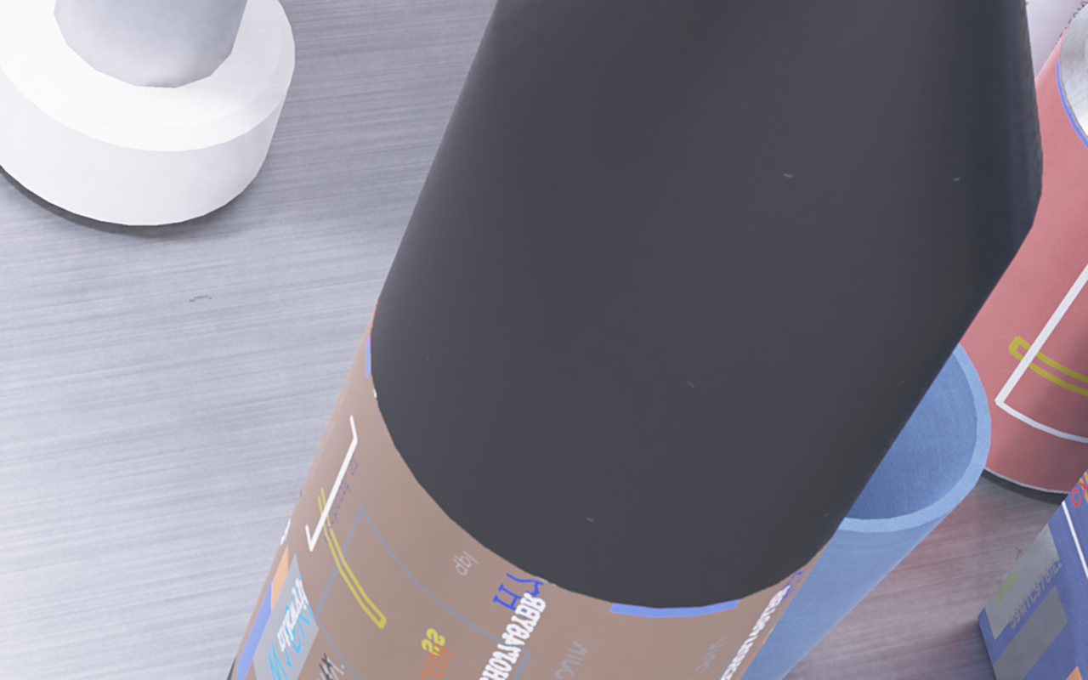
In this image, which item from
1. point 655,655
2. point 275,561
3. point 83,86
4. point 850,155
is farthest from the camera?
point 83,86

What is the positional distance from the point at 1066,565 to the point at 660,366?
25.2 cm

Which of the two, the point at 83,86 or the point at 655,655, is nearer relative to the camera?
the point at 655,655

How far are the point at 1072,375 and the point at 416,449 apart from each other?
256mm

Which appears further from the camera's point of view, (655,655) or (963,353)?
(963,353)

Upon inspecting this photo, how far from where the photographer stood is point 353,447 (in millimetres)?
511

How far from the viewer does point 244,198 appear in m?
0.722

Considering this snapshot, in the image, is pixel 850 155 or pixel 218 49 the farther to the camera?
pixel 218 49

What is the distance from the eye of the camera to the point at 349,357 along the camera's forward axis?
2.303ft

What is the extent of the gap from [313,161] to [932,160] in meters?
0.330

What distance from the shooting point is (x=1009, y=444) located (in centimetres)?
72.3

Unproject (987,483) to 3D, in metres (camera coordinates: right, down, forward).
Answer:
(0.108, 0.035, 0.735)

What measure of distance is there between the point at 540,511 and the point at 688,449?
3.2 cm

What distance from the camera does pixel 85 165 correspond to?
68.6 cm

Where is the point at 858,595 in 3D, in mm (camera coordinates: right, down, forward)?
(66, 54, 635)

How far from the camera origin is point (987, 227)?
43.9 centimetres

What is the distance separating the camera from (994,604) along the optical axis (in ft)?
2.297

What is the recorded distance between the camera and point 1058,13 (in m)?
0.727

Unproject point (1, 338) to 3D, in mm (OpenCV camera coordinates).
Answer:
(-122, 0, 677)

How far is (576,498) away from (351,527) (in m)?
0.060

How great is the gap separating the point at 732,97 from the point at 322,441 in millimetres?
147

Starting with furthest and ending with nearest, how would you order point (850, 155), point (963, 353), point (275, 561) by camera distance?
point (963, 353) > point (275, 561) > point (850, 155)

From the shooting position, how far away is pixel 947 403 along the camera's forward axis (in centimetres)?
63.8
